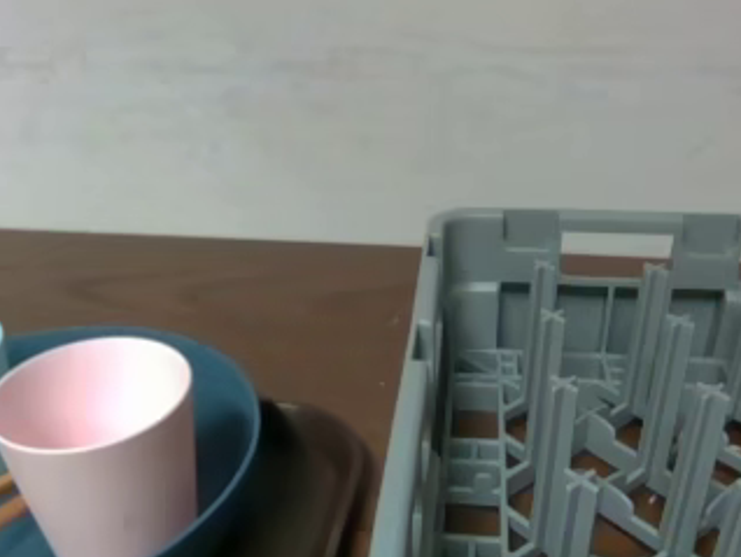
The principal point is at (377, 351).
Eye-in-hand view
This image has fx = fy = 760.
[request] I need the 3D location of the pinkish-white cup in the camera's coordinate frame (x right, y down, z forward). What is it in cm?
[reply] (-12.1, 2.6, 31.5)
